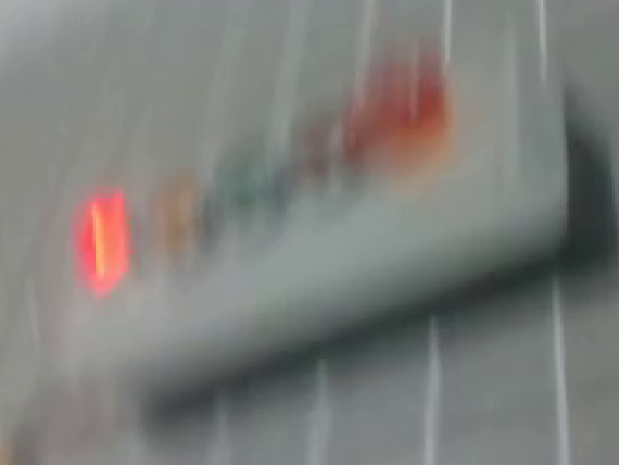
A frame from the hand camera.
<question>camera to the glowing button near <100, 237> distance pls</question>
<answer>48.7 centimetres.</answer>
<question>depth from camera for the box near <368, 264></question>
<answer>43.6 centimetres.</answer>
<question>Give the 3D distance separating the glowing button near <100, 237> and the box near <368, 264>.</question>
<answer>11.0 centimetres.</answer>
